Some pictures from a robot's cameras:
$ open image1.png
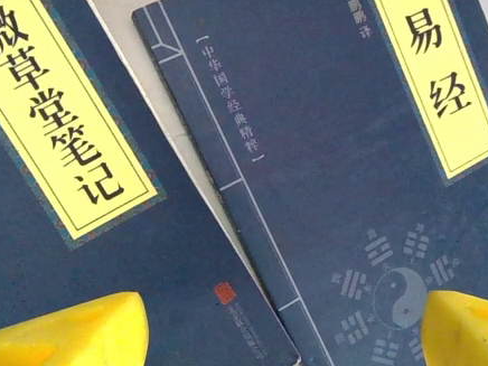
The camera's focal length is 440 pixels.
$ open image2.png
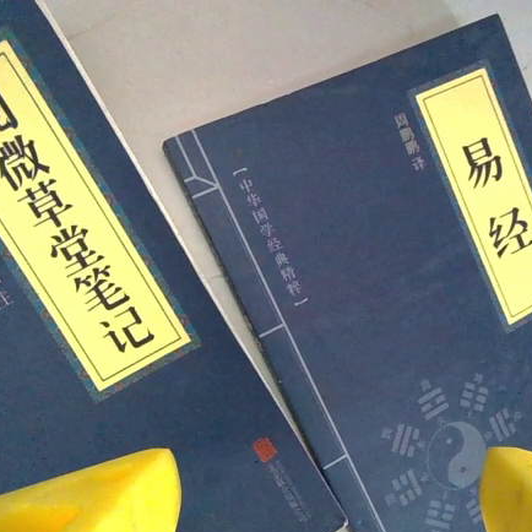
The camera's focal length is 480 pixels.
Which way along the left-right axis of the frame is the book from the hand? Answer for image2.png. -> right
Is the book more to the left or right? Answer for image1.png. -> right
